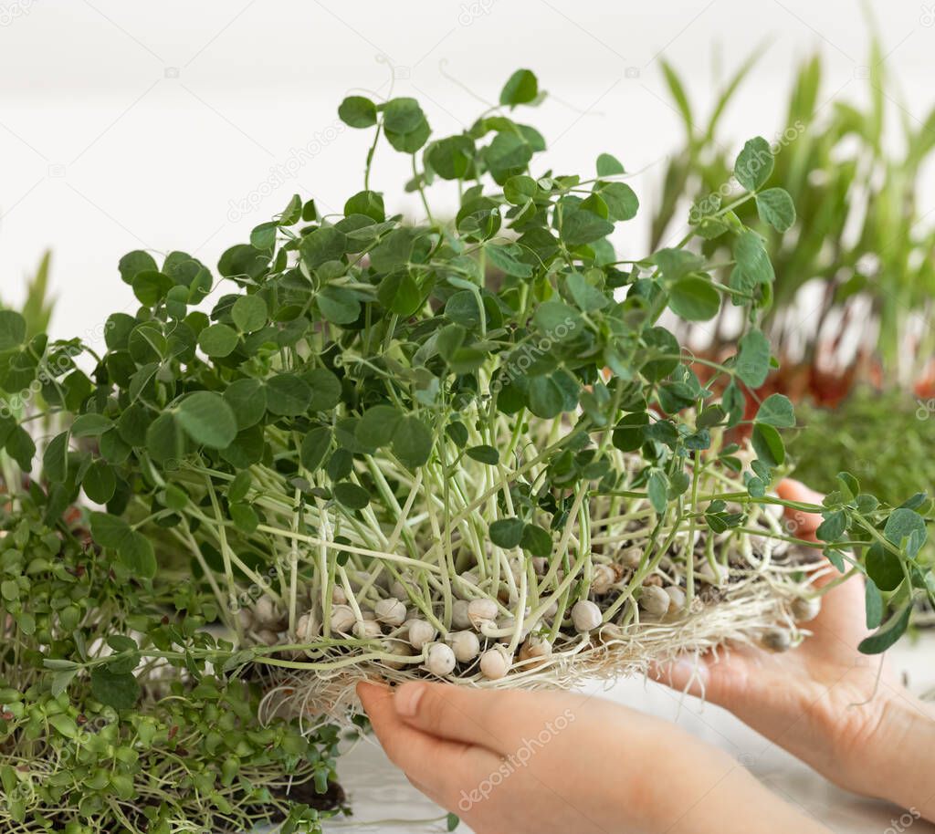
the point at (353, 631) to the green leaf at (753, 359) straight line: 16.4 cm.
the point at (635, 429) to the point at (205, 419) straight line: 13.8 cm.
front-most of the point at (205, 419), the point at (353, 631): The point at (205, 419).
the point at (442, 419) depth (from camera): 45.6 cm.
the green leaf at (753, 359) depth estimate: 43.0 cm.
